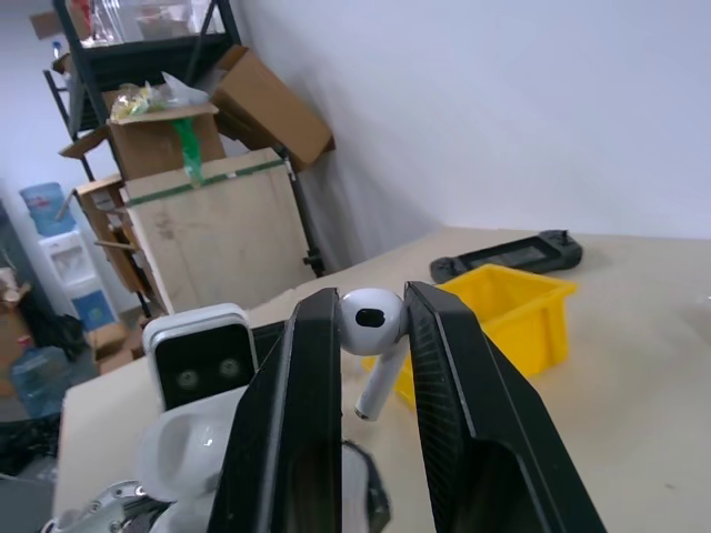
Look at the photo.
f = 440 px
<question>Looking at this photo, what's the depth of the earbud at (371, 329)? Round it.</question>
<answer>10 cm</answer>
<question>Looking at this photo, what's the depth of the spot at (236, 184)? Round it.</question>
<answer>109 cm</answer>
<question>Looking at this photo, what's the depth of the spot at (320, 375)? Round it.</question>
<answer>7 cm</answer>
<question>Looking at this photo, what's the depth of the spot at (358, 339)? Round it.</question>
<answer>10 cm</answer>
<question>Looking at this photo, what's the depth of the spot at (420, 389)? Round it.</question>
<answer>9 cm</answer>
